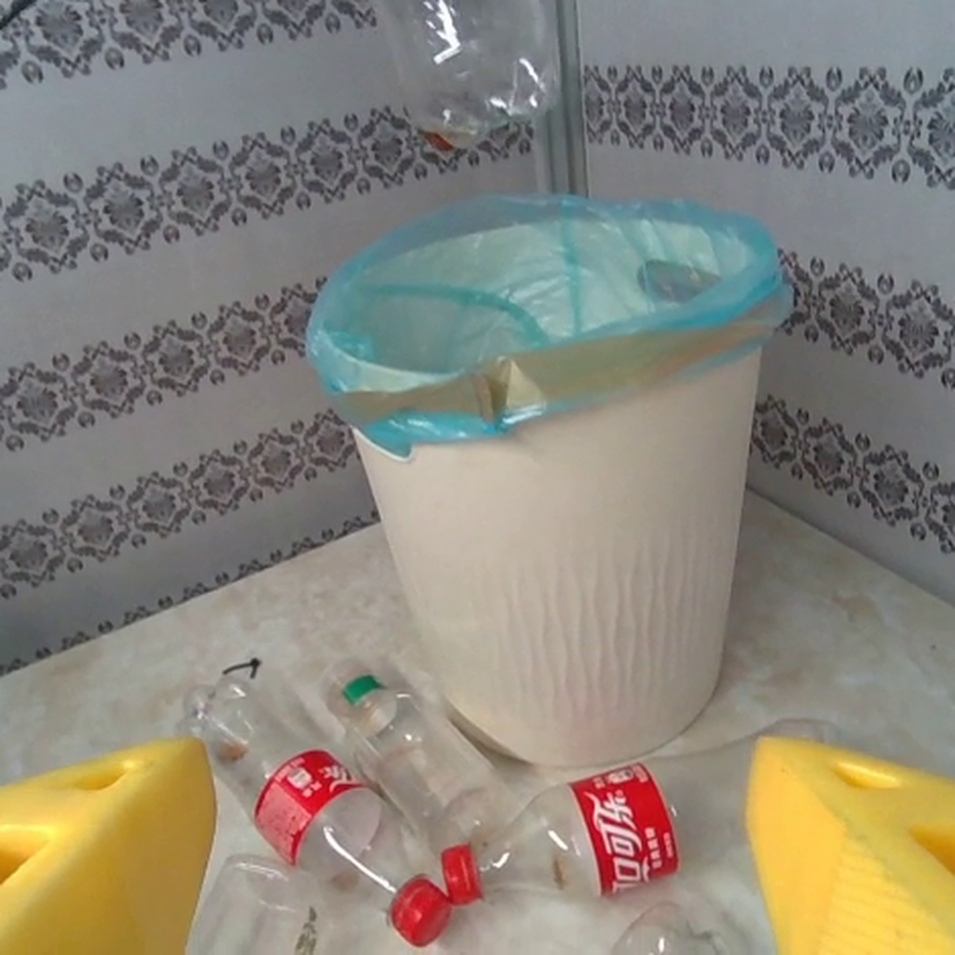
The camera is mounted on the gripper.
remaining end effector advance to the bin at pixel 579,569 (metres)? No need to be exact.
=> Estimated 0.29m.
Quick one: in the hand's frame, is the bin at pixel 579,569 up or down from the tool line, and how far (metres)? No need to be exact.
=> It's 0.15m down in the gripper's frame.
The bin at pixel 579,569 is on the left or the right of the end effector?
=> Right, I think.
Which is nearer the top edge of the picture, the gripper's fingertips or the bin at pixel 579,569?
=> The bin at pixel 579,569 is nearer the top of the picture than the gripper's fingertips.
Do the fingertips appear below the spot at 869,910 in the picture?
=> No.
